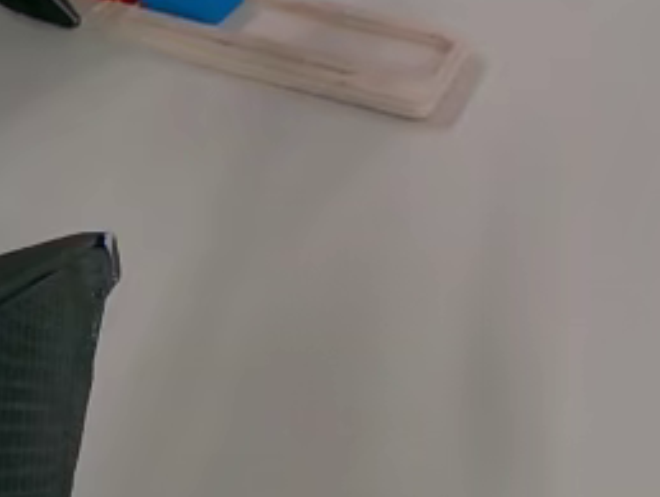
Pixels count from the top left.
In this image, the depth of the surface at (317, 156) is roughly 13.5 inches.
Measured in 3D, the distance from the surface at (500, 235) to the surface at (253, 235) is 3.0 inches.
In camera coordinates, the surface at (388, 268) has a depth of 11.8 inches.
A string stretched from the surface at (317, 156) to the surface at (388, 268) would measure 2.4 inches.
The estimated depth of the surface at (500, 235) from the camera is 12.3 inches.
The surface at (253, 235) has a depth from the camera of 12.2 inches.
